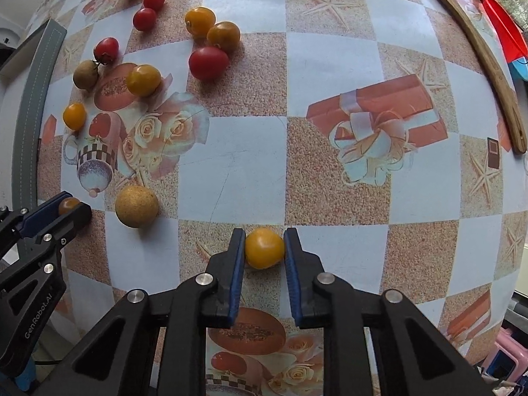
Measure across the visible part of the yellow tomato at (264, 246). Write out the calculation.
Real size: about 2.2 cm
Edge pixels: (264, 227), (264, 269)
Size in pixels = 269 - 227 = 42 px
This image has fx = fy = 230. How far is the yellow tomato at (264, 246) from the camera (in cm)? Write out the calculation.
Distance from the camera = focal length * real size / size in pixels = 230 * 2.2 / 42 = 12.0 cm
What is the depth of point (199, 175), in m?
0.14
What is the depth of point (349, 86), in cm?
13.0
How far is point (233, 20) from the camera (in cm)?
13.7
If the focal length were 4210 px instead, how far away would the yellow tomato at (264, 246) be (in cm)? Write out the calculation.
Distance from the camera = focal length * real size / size in pixels = 4210 * 2.2 / 42 = 220.5 cm
